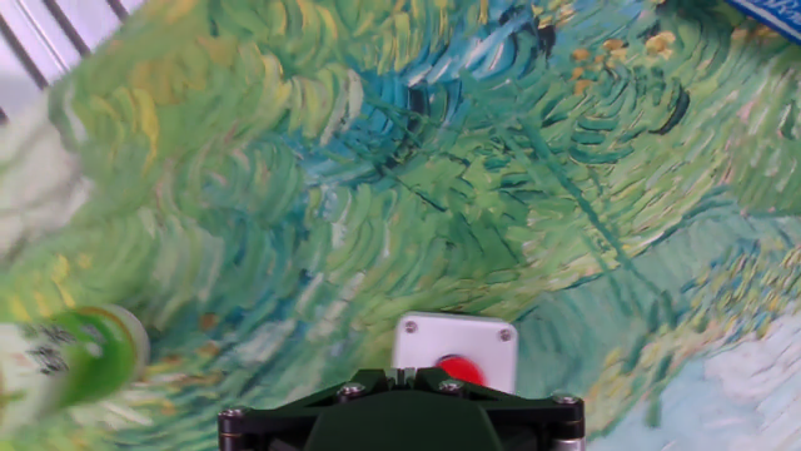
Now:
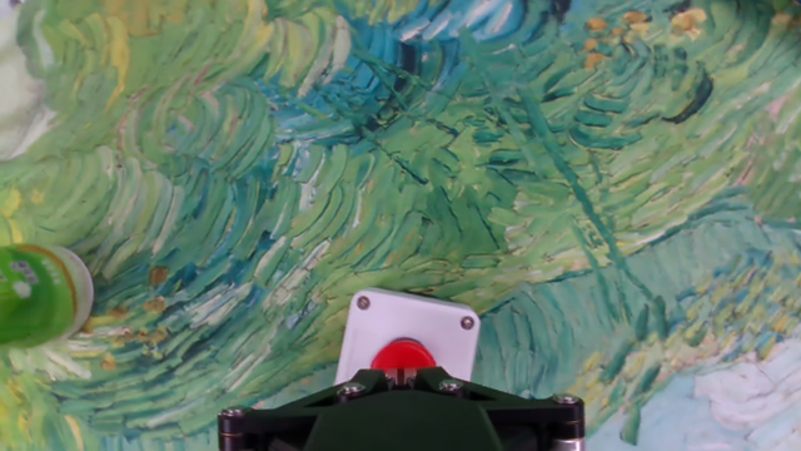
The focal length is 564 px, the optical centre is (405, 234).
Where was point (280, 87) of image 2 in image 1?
[304, 138]
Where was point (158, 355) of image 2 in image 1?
[214, 395]
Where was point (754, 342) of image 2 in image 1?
[752, 323]
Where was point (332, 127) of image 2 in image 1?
[354, 169]
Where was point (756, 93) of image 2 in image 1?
[727, 100]
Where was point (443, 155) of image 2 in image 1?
[459, 184]
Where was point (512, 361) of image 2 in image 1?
[541, 364]
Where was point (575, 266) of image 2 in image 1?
[588, 271]
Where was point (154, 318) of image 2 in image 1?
[207, 361]
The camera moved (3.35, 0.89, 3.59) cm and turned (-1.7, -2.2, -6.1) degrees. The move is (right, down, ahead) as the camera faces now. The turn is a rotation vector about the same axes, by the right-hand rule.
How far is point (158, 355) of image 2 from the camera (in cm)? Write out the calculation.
Match in image 1: (214, 395)
Lens distortion: small
With the camera's turn undone = (214, 395) rotated by (1.7, 2.2, 6.1) degrees = (224, 356)
Shift in x = 224 - 158 = 66 px
Pixels from centre = 224 - 405 = -181 px
Depth = (focal length * move right - pixels from centre * move ahead) / shift = (564 * 3.35 - (-181) * 3.59) / 66 = (1889.4 - (-649.79)) / 66 = 2539.19 / 66 = 38.5 cm
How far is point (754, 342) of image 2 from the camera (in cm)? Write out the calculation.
Match in image 1: (752, 323)
Lens distortion: small
With the camera's turn undone = (752, 323) rotated by (1.7, 2.2, 6.1) degrees = (770, 346)
Shift in x = 770 - 754 = 16 px
Pixels from centre = 770 - 405 = 365 px
Depth = (focal length * move right - pixels from centre * move ahead) / shift = (564 * 3.35 - 365 * 3.59) / 16 = (1889.4 - 1310.35) / 16 = 579.05 / 16 = 36.2 cm
